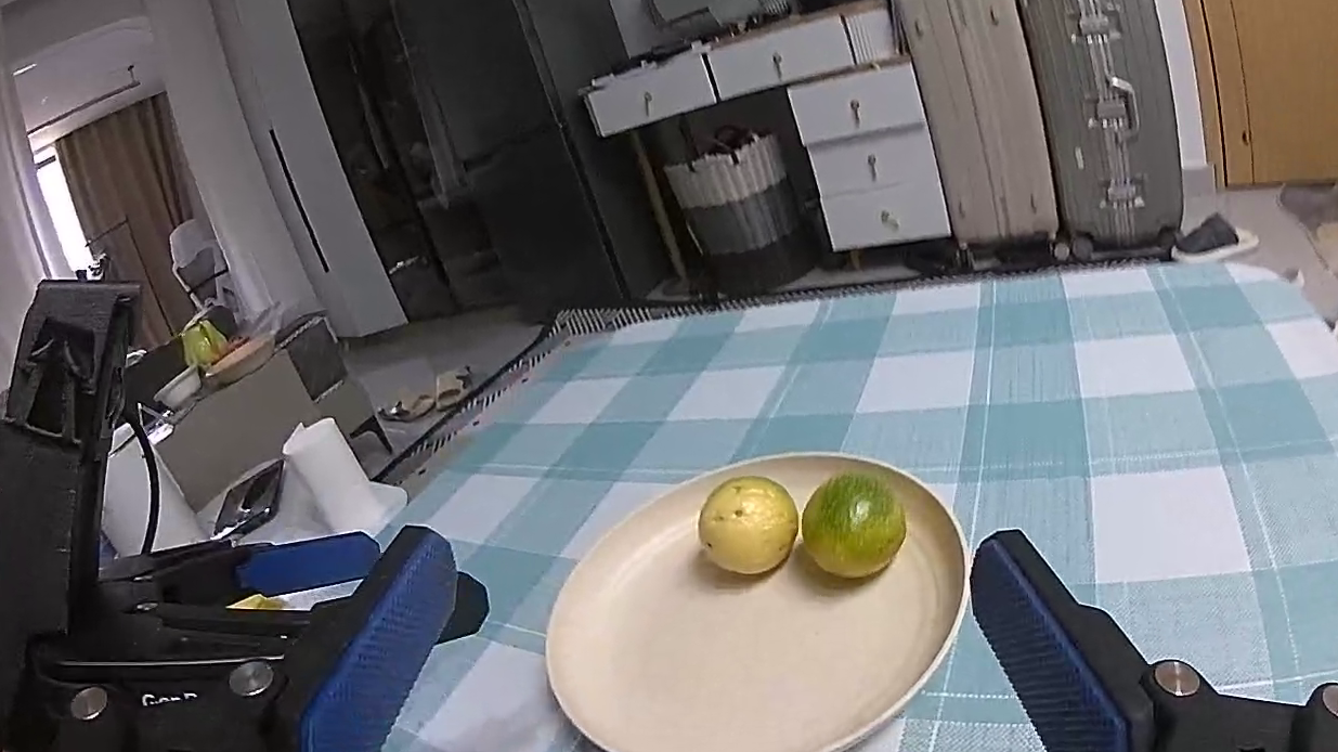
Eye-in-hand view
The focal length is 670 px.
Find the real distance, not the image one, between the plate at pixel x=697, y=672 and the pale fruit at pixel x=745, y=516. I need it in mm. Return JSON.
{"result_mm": 76}
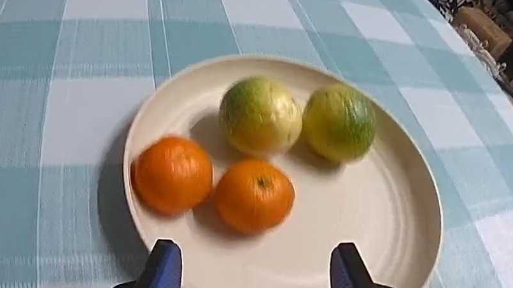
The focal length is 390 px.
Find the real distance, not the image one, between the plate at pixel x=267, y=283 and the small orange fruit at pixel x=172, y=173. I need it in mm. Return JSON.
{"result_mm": 76}
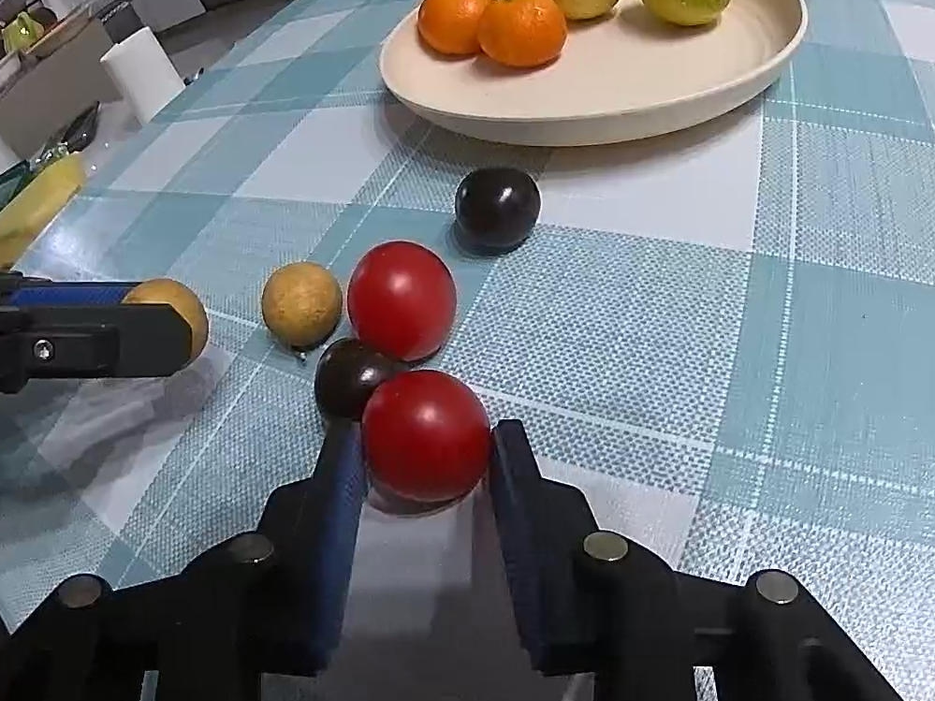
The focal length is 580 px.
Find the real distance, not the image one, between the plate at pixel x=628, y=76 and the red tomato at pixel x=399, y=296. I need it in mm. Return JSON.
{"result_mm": 151}
